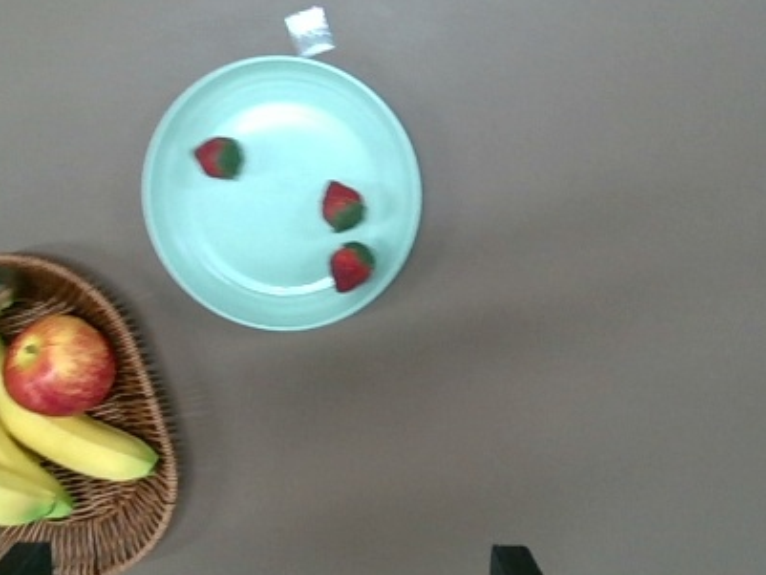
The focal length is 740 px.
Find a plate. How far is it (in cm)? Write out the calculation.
Pixel: (245, 243)
Edge pixels: (144, 192), (421, 192)
Size in pixels = 421 - 144 = 277 px
True size ≈ 20.2 cm
Depth = focal length × true size / size in pixels = 740 × 20.2 / 277 = 54.0 cm
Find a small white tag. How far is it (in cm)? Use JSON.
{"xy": [308, 23], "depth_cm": 52.4}
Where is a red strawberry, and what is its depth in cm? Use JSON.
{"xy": [350, 260], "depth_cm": 52.7}
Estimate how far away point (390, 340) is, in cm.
57.4
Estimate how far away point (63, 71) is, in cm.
54.4
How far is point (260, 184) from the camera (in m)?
0.548
